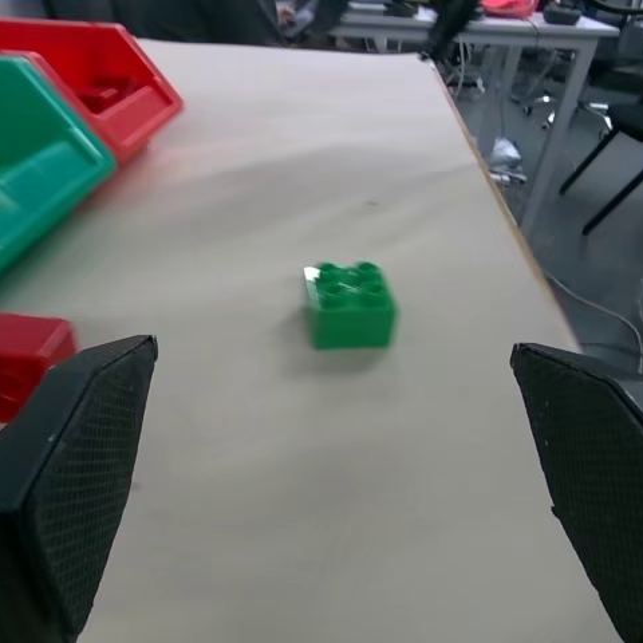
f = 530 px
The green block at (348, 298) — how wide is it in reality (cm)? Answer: 3 cm
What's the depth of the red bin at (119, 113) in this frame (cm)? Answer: 31 cm
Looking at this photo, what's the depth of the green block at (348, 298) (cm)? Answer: 21 cm
